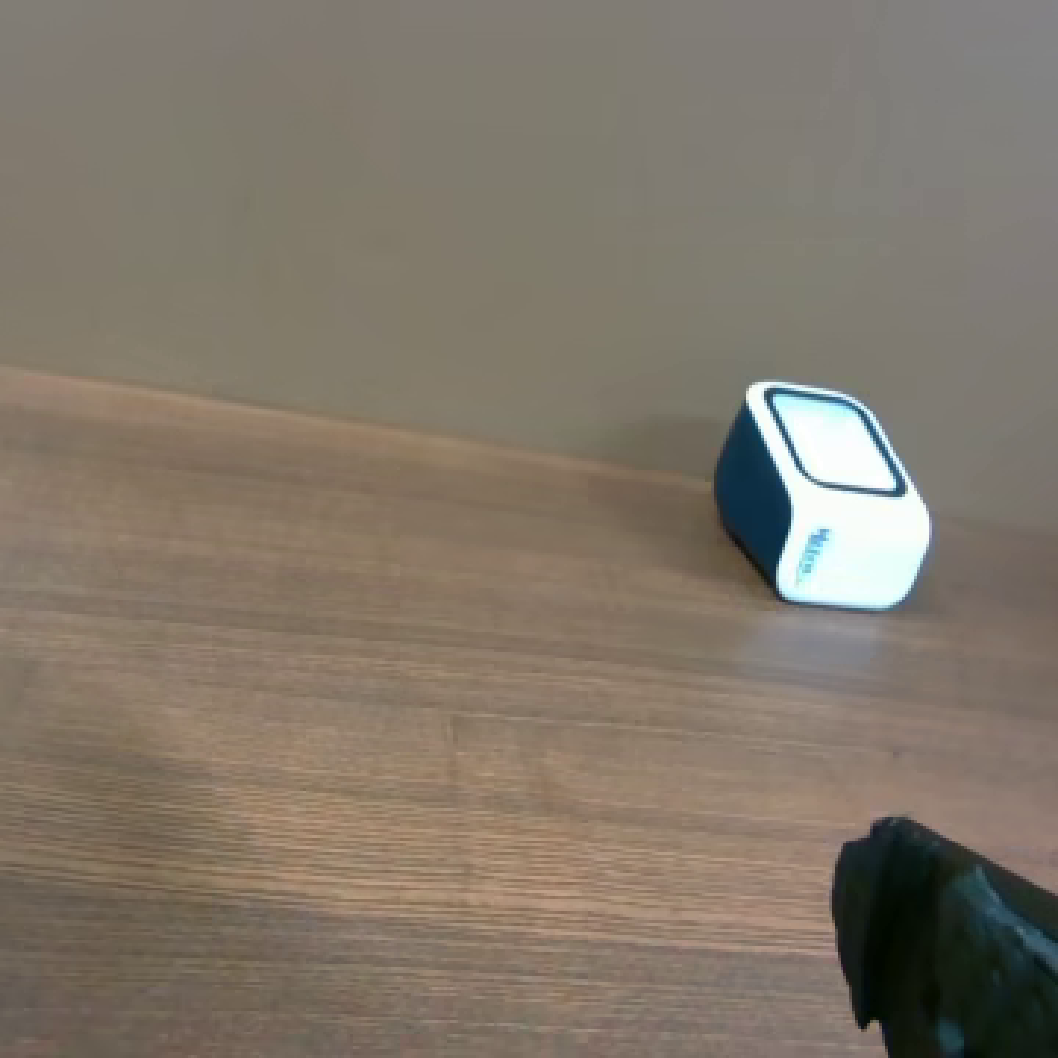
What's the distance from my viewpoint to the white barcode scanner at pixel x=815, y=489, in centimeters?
51.8 cm
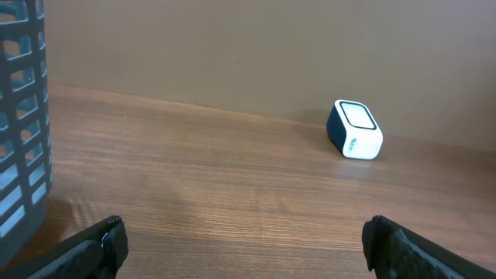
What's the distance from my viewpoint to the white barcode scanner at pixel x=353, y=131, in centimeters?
51.7 cm
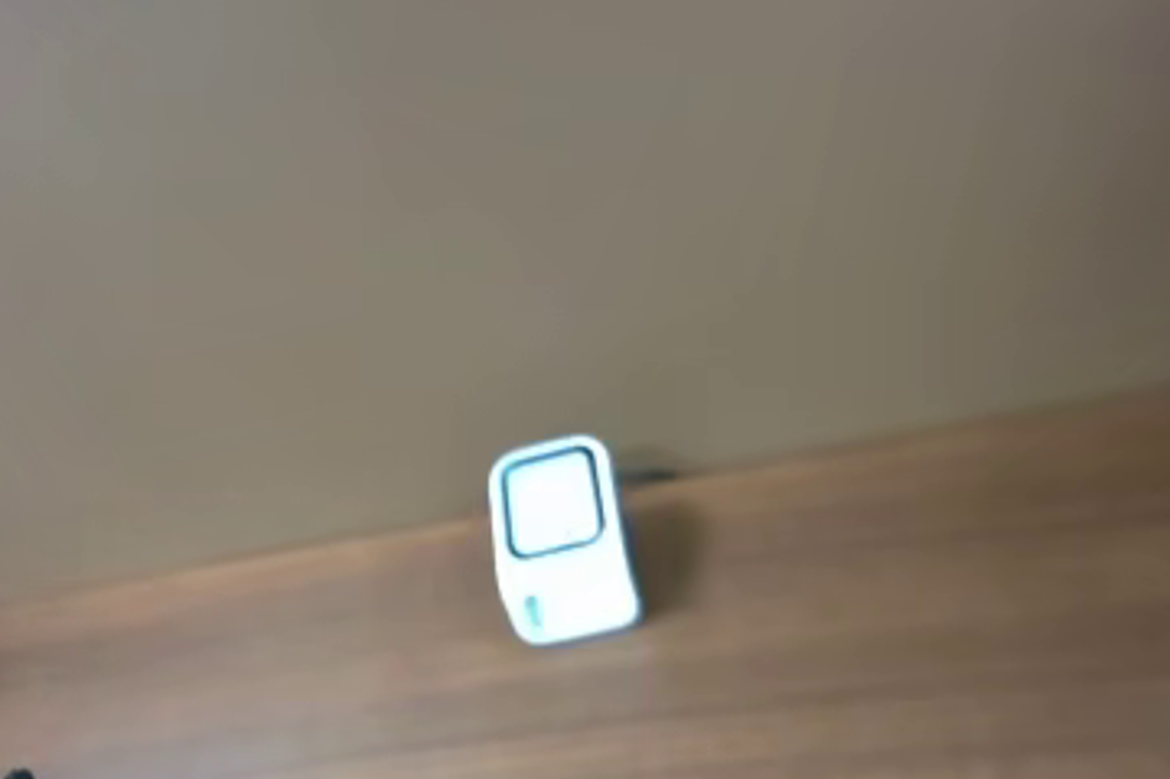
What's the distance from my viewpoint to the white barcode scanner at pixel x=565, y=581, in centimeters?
71.1 cm
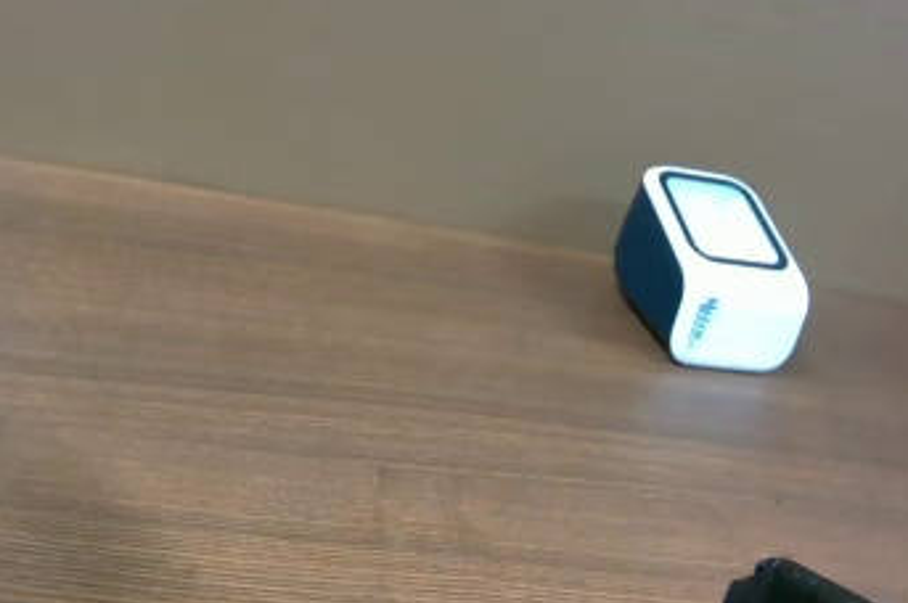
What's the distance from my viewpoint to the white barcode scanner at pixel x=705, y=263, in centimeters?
51.8 cm
